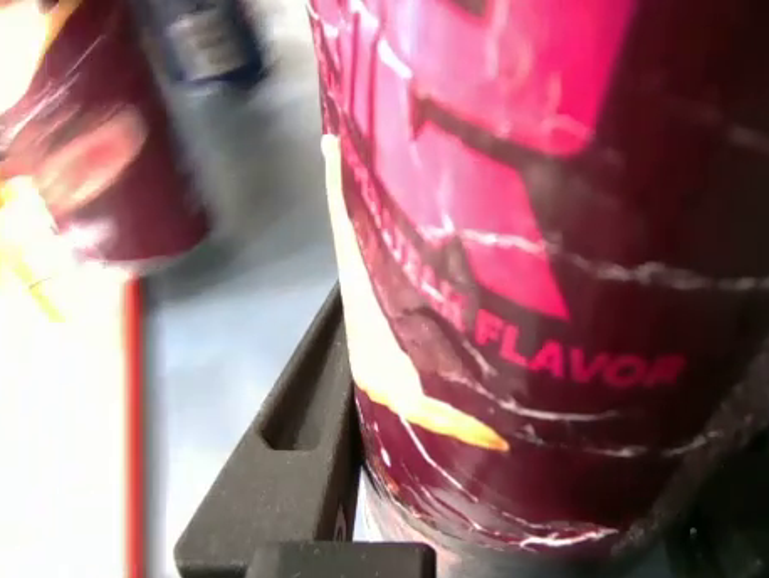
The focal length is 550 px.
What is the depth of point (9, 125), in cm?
17.1
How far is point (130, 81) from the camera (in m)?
0.178
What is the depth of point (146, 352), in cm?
23.3
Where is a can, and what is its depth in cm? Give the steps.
Position in the image: (89, 136)
Edges: (45, 33), (134, 269)
Apparent span = √((134 - 45)² + (269 - 33)²) = 252 px
True span ≈ 8.3 cm
Depth = focal length × true span / apparent span = 550 × 8.3 / 252 = 18.1 cm
